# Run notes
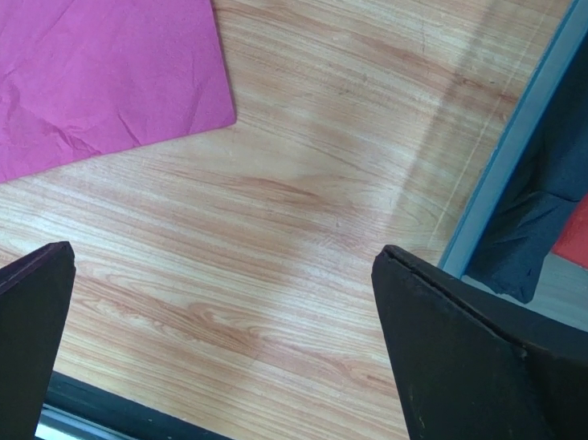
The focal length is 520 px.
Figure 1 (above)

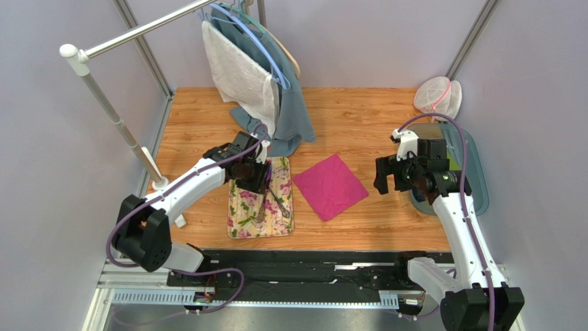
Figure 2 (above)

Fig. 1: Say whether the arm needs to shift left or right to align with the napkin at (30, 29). left
